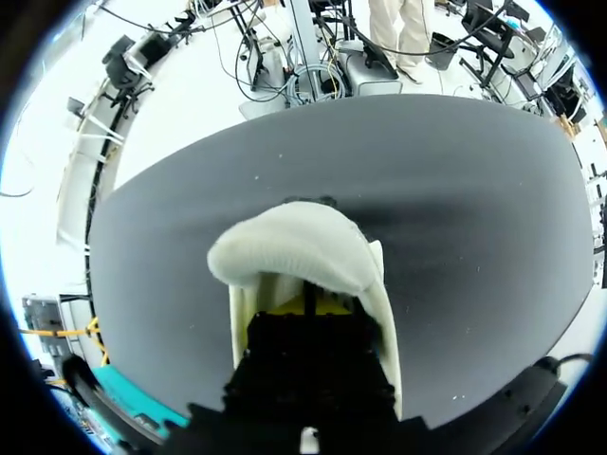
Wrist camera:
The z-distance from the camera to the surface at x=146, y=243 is 20.3 centimetres.
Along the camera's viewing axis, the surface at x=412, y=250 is 14.7 centimetres out.
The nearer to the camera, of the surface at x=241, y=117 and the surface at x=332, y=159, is the surface at x=332, y=159.
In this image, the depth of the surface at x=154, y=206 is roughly 21.0 centimetres.
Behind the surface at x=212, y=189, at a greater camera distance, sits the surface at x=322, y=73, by 57.4 centimetres.
